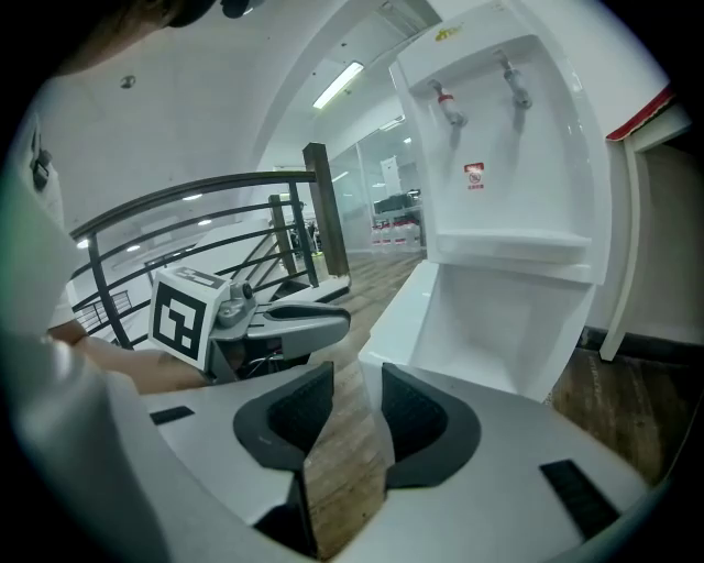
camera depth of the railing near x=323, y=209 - 125.7 cm
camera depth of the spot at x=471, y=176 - 21.8 cm
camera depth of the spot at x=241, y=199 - 353.1 cm
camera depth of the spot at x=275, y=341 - 13.9 cm
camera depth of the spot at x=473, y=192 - 22.6 cm
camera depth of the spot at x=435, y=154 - 24.0 cm
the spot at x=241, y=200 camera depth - 353.8 cm
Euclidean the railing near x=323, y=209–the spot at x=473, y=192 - 120.8 cm
